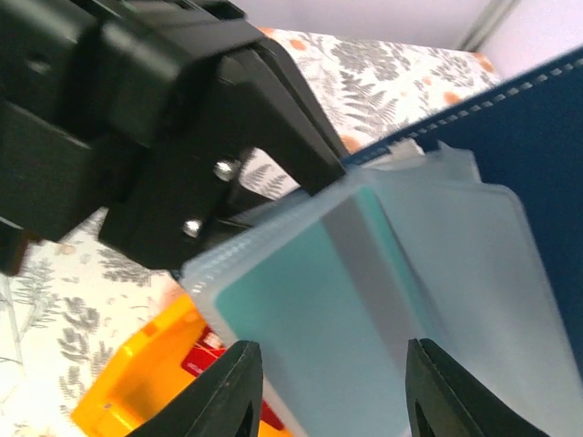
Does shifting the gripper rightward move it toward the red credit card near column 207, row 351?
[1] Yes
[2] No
[2] No
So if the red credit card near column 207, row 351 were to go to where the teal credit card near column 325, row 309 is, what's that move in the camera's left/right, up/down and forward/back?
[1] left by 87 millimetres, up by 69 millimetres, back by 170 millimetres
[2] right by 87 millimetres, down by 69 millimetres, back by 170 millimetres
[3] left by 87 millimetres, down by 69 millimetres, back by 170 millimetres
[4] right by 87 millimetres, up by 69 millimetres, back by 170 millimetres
[4] right by 87 millimetres, up by 69 millimetres, back by 170 millimetres
